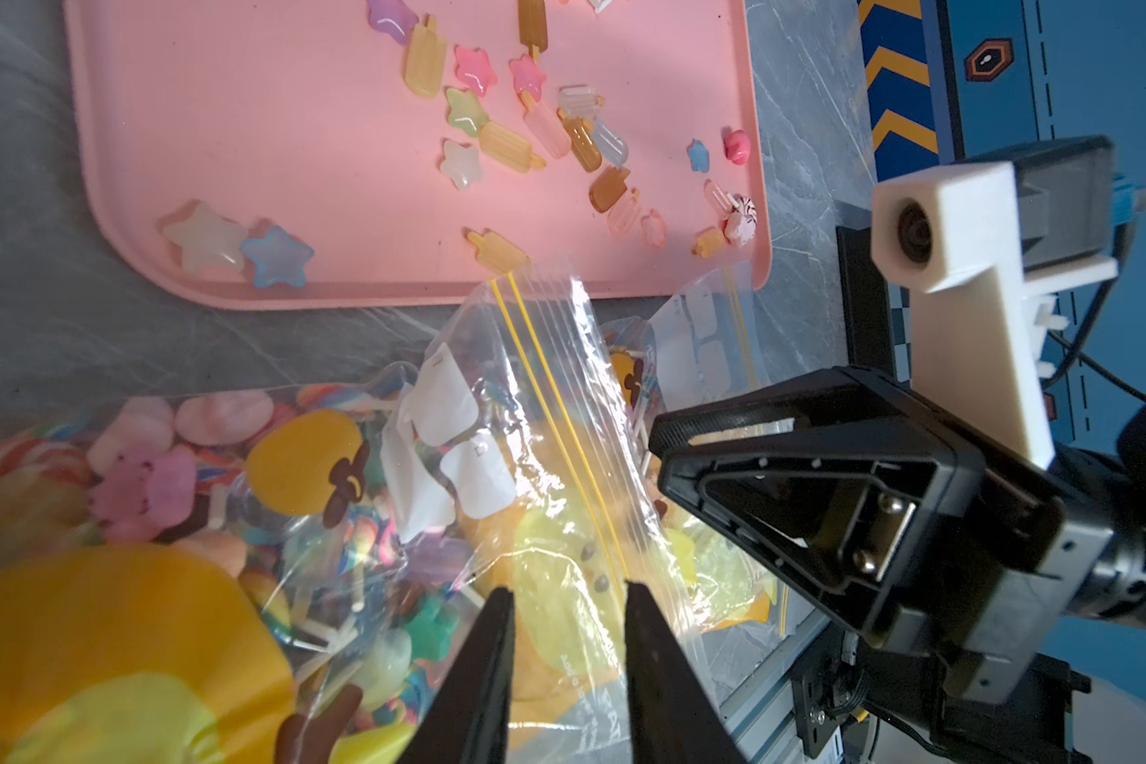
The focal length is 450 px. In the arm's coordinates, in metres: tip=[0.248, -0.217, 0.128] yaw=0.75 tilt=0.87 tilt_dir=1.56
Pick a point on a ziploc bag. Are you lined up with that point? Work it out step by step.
Ziploc bag: pixel (180, 580)
Going straight down, the gripper lands at: (438, 539)
Error right in the picture ≈ -0.064 m
Error up in the picture ≈ 0.003 m
Picture right, in the arm's axes = (cos(yaw), sin(yaw)) = (cos(0.75), sin(0.75)) = (0.732, 0.682)
Picture up, in the arm's axes = (-sin(yaw), cos(yaw)) = (-0.682, 0.732)
Move = error right · picture right + error up · picture up = -0.064 · (0.732, 0.682) + 0.003 · (-0.682, 0.732) = (-0.049, -0.041) m
Target = tip + move = (0.248, -0.217) + (-0.049, -0.041) = (0.199, -0.258) m
Distance to move = √((-0.049)² + (-0.041)²) = 0.064 m
Lined up (within 0.02 m)? 0.064 ≥ 0.02, so no
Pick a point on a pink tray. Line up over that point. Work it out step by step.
Pink tray: pixel (247, 106)
Going straight down, the gripper lands at: (438, 539)
Error right in the picture ≈ -0.057 m
Error up in the picture ≈ 0.139 m
Picture right, in the arm's axes = (cos(yaw), sin(yaw)) = (cos(0.75), sin(0.75)) = (0.732, 0.682)
Picture up, in the arm's axes = (-sin(yaw), cos(yaw)) = (-0.682, 0.732)
Move = error right · picture right + error up · picture up = -0.057 · (0.732, 0.682) + 0.139 · (-0.682, 0.732) = (-0.137, 0.063) m
Target = tip + move = (0.248, -0.217) + (-0.137, 0.063) = (0.111, -0.154) m
Distance to move = √((-0.137)² + 0.063²) = 0.151 m
Already lined up (within 0.02 m)? 0.151 ≥ 0.02, so no
